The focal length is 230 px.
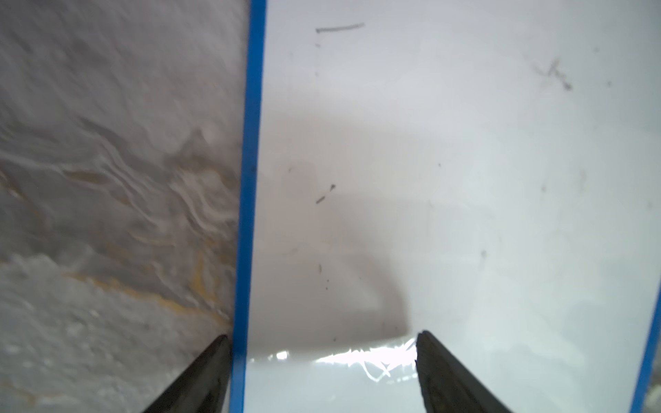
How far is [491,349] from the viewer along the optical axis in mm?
110

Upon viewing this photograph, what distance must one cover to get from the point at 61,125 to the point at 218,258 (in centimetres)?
6.8

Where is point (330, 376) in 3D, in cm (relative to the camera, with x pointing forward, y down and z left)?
(10.4, 7.0, -0.3)

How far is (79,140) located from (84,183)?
14 millimetres

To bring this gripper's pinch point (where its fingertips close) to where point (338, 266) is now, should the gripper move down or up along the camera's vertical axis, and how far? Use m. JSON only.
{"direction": "up", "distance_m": 0.028}

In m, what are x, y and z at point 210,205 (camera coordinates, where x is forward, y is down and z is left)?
(0.089, -0.002, 0.044)

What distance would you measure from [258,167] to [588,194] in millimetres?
148

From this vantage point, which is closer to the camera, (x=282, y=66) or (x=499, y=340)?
(x=282, y=66)

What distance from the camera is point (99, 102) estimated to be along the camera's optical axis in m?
0.081

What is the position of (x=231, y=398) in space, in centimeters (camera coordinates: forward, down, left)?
(9.7, 7.4, 3.9)

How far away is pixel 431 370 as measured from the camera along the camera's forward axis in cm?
8.1

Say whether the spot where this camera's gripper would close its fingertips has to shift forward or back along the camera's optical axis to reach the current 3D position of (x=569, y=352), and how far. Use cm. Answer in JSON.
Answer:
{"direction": "forward", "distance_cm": 2.0}

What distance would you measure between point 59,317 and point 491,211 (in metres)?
0.178

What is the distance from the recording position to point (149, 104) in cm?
8.3

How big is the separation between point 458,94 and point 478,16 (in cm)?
2.8

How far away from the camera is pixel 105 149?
8.3cm

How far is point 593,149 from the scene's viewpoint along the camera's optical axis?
0.341ft

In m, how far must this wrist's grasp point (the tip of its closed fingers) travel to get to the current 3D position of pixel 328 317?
0.009

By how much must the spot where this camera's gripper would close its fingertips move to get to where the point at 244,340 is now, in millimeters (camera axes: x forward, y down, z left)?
(1, 0, 33)

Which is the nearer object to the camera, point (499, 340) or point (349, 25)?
point (349, 25)

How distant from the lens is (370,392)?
107 millimetres

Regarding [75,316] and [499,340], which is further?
[499,340]

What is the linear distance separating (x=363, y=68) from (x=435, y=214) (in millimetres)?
62

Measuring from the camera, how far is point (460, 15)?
90 millimetres

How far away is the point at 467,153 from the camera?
9.7 cm
